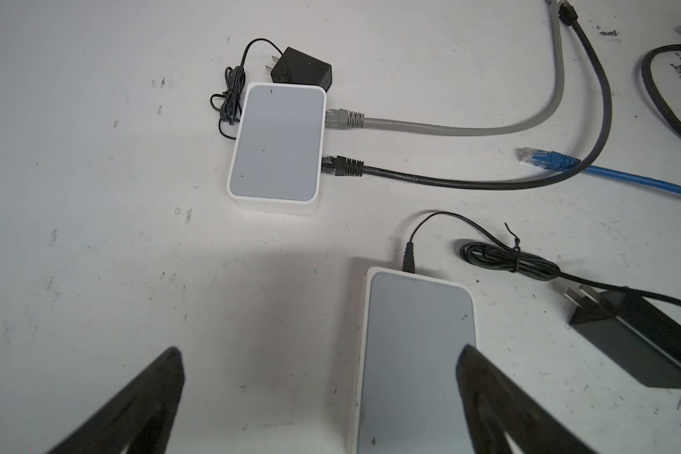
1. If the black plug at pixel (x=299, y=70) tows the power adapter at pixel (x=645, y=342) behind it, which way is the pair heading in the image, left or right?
Left
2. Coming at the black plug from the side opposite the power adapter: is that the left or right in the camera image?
Left
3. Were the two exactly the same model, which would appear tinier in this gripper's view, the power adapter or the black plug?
The black plug
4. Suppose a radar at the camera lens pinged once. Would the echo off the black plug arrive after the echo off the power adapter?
Yes
